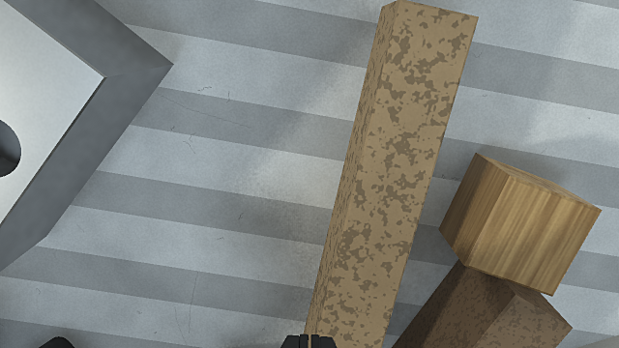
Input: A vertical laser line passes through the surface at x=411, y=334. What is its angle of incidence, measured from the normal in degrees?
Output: 90 degrees
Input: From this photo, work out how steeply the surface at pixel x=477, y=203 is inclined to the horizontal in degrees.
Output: 90 degrees
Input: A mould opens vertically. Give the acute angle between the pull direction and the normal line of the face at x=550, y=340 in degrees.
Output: 0 degrees
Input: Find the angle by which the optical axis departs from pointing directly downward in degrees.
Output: 16 degrees
